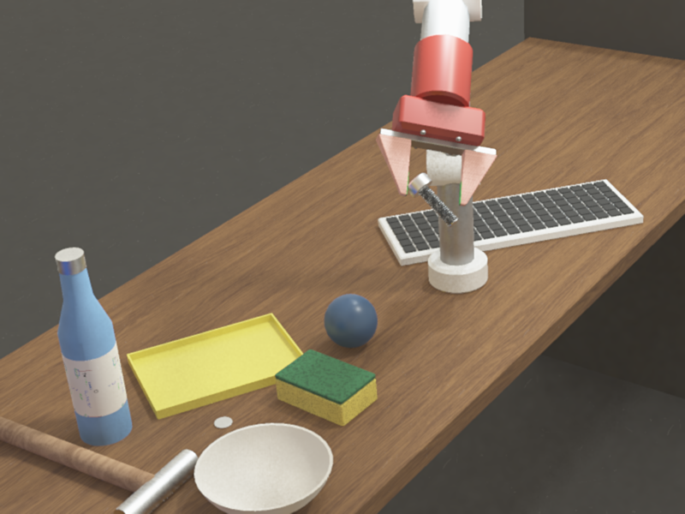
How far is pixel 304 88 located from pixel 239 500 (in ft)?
10.908

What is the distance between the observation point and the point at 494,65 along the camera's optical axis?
7.795 ft

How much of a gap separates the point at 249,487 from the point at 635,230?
28.92 inches

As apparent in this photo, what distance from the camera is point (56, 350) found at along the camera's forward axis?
1584 mm

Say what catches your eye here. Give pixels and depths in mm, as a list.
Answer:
- bowl [264,469]: 1327 mm
- tray [213,365]: 1519 mm

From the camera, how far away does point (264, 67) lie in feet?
15.528

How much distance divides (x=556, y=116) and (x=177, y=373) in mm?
930

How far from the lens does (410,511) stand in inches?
94.69

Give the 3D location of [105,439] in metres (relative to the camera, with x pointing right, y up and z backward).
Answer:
(-0.268, -0.207, -1.393)

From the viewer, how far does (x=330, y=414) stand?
4.576 feet

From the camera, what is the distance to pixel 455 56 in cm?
116.0

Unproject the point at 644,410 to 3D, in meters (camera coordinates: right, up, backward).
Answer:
(0.645, -0.328, -2.632)

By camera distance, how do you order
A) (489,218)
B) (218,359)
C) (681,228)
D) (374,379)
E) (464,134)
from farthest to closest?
(681,228) > (489,218) > (218,359) > (374,379) > (464,134)

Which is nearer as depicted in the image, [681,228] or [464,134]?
[464,134]

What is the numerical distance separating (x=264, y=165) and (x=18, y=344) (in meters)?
1.134

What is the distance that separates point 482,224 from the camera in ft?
5.777

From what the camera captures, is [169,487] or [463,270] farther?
[463,270]

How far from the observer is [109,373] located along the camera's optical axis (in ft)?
4.465
